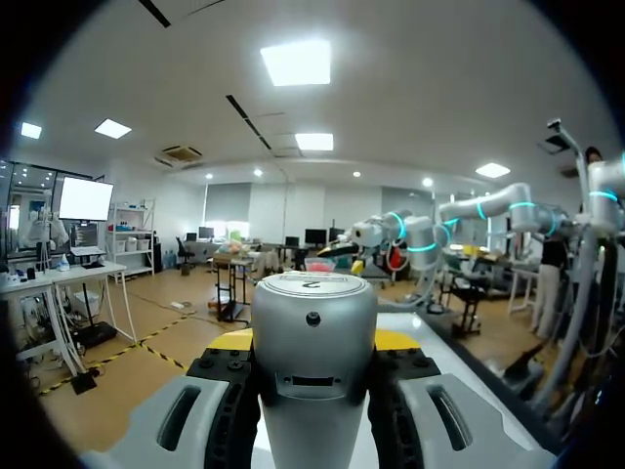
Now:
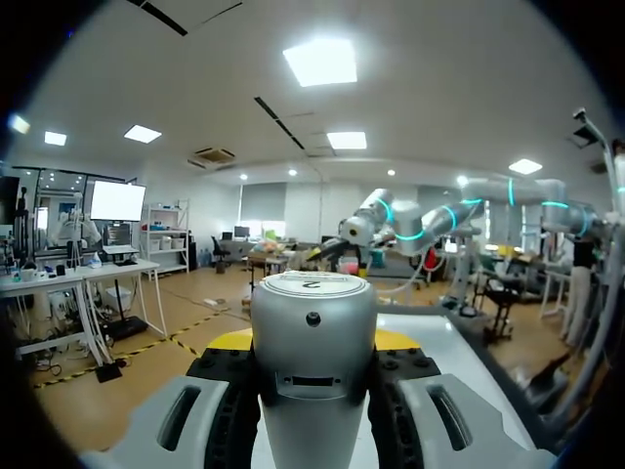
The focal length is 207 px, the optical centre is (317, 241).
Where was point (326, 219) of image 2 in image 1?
[290, 219]
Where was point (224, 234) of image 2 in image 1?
[188, 235]
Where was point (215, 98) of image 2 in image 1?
[187, 94]
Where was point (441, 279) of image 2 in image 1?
[407, 279]
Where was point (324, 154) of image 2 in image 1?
[291, 155]
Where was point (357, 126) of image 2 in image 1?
[326, 128]
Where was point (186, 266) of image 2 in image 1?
[151, 268]
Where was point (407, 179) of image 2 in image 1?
[373, 180]
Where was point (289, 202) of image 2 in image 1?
[254, 203]
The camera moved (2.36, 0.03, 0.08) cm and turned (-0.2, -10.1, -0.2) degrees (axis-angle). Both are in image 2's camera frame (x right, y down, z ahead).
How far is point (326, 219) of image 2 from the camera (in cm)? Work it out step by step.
Match in image 1: (290, 219)
Lens distortion: small
Corrected for the turn = (290, 219) rotated by (0.2, 10.1, 0.2) degrees = (327, 218)
Shift in x = 327 − 326 = 1 px, too small to triangulate
Depth ≈ 532.0 cm
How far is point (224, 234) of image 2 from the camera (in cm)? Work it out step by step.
Match in image 1: (188, 235)
Lens distortion: too large to triangulate
Depth ≈ 559.1 cm
